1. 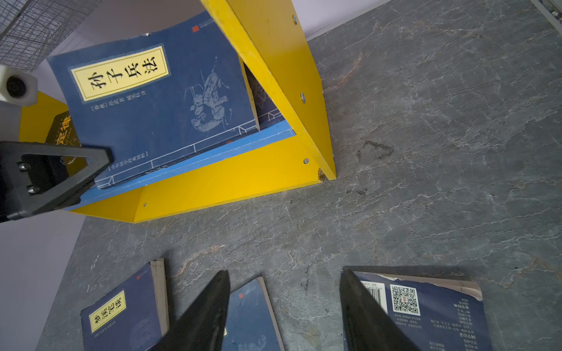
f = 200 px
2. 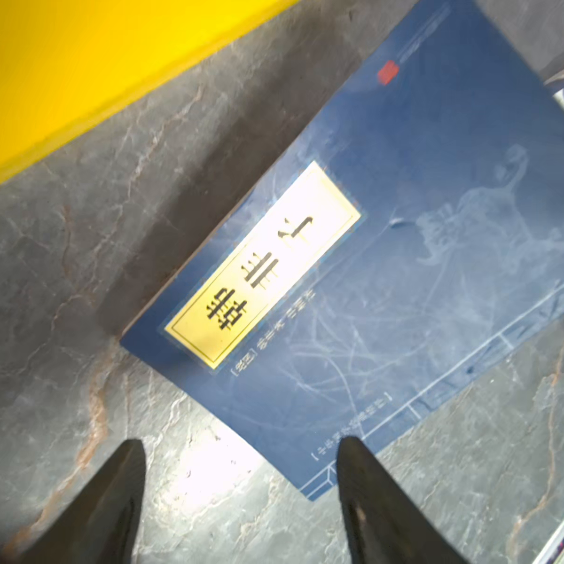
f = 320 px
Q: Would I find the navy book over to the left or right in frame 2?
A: Right
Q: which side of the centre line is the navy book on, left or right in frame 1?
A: Left
